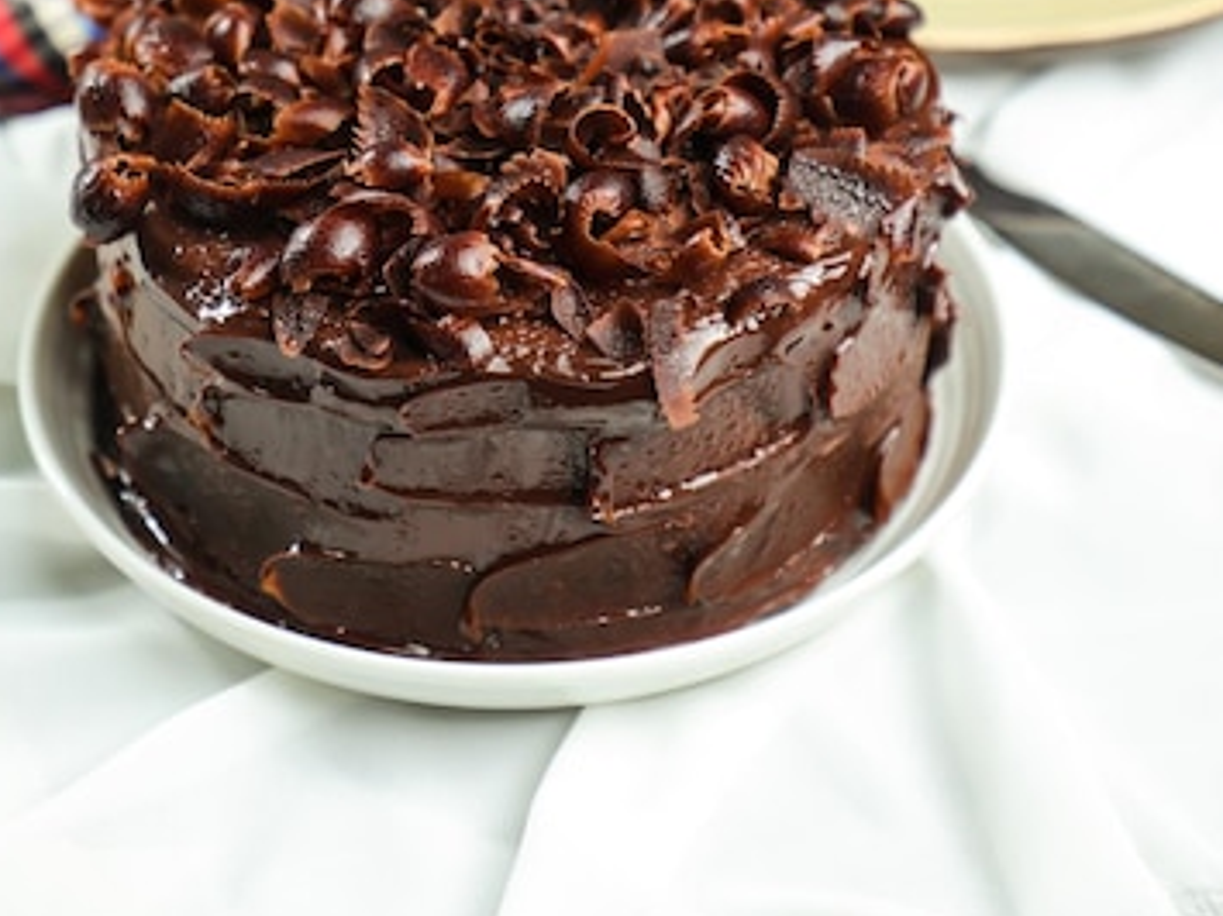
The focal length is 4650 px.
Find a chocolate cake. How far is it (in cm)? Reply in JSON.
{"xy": [511, 256], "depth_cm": 90.6}
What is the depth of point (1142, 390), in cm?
101.6
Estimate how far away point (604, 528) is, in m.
0.917
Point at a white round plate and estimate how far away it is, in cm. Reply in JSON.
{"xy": [518, 676], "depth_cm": 91.1}
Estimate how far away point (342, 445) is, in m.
0.916
